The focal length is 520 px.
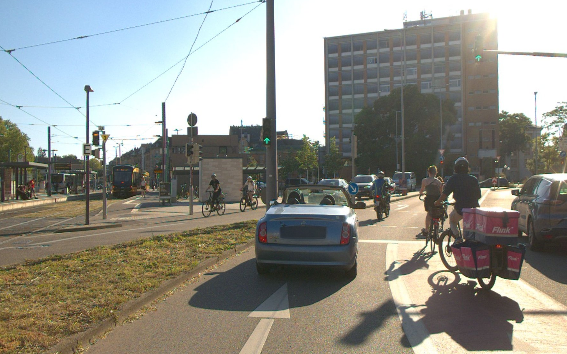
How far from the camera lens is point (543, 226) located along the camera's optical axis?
35.1 ft

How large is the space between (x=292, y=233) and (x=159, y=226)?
11083mm

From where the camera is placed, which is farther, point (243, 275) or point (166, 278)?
point (243, 275)

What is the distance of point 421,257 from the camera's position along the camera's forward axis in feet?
33.6

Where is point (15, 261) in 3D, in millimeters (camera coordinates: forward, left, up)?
(10179, 5261, -1584)

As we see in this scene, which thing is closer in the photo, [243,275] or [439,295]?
[439,295]

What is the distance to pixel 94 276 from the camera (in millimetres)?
7336

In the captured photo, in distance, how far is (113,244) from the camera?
11.1 metres

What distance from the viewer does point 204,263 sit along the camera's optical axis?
875 centimetres

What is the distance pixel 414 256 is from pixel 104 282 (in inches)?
236

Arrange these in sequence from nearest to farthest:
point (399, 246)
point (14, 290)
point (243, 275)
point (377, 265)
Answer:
1. point (14, 290)
2. point (243, 275)
3. point (377, 265)
4. point (399, 246)

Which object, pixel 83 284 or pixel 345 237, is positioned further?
pixel 345 237

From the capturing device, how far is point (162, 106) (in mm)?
38977

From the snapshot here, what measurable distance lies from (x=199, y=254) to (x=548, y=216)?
279 inches

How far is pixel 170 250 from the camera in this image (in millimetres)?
9787

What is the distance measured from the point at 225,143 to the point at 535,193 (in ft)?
205

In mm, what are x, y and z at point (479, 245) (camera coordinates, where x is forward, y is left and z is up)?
(7288, -2772, -930)

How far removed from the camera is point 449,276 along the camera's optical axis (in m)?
8.29

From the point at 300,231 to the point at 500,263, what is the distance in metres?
2.84

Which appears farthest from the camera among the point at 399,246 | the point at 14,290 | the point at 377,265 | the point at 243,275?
the point at 399,246

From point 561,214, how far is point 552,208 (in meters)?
0.20

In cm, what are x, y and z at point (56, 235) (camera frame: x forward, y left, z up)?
(1582, 693, -169)

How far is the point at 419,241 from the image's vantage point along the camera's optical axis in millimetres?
12758
